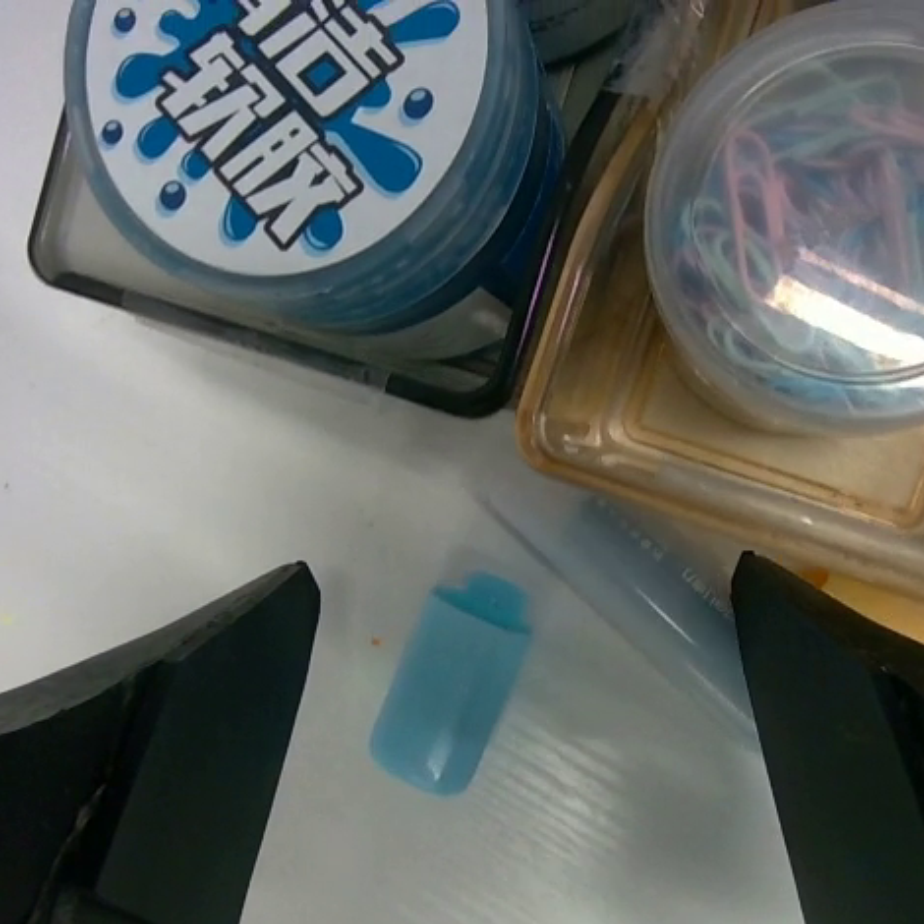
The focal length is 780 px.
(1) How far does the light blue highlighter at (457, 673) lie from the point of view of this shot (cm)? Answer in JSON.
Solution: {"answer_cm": 15.7}
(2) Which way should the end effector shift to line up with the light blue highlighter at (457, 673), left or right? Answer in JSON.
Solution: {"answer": "left"}
